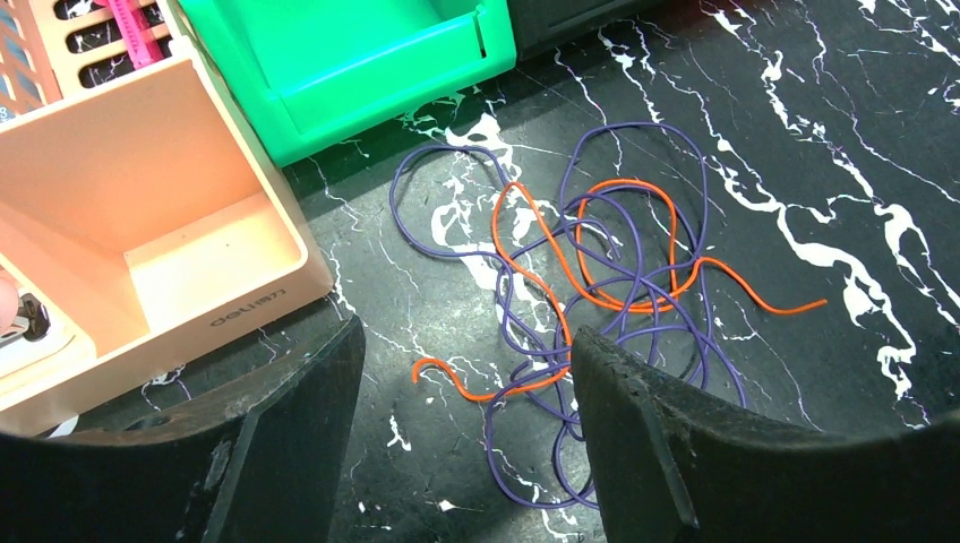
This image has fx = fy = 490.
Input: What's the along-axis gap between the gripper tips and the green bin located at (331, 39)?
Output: About 0.181 metres, forward only.
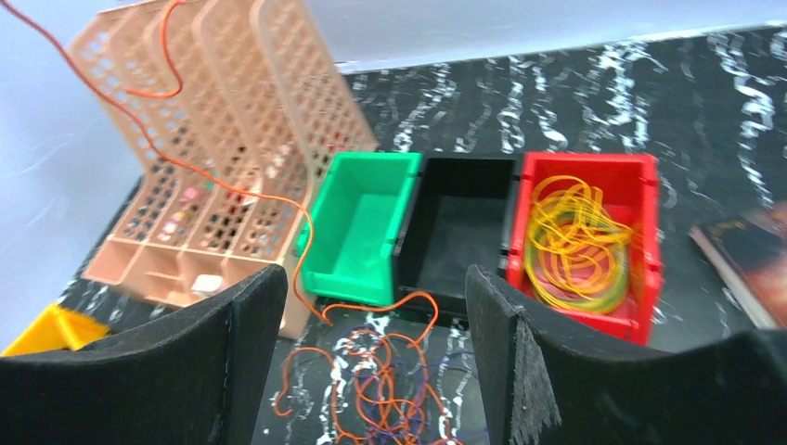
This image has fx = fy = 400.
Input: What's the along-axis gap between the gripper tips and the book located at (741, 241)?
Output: About 0.145 metres, forward only.
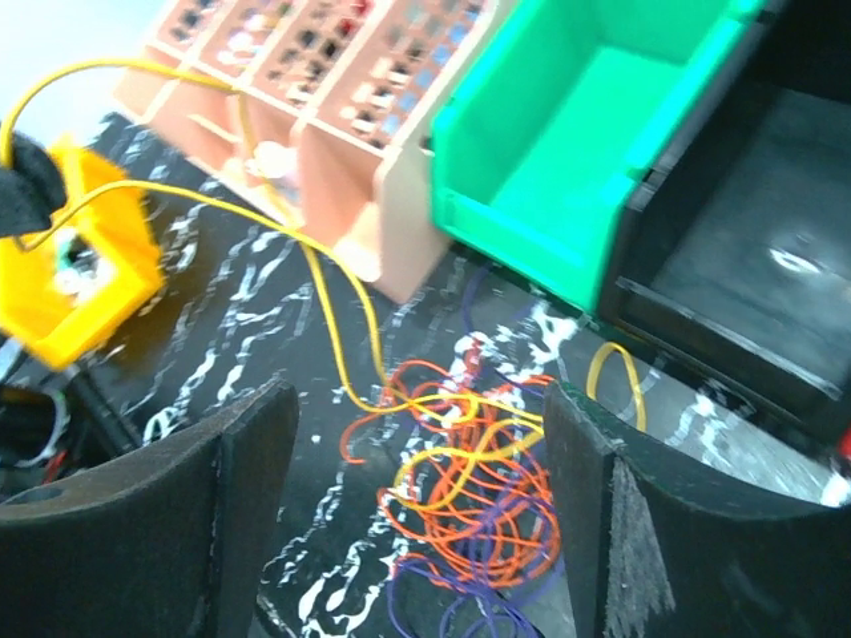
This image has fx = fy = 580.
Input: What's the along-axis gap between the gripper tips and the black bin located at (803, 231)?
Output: About 0.139 metres, forward only.
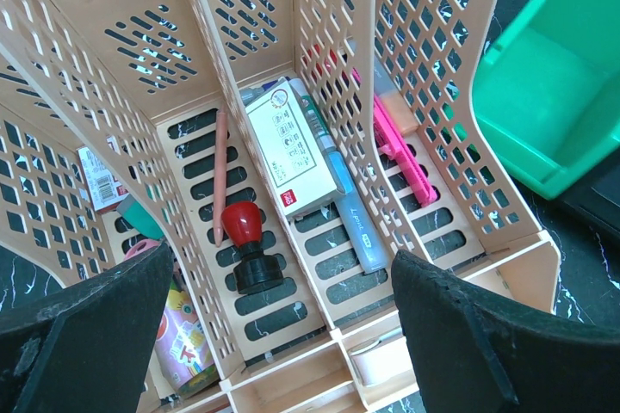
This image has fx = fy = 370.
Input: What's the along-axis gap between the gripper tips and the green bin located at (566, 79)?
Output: About 0.262 metres, forward only.
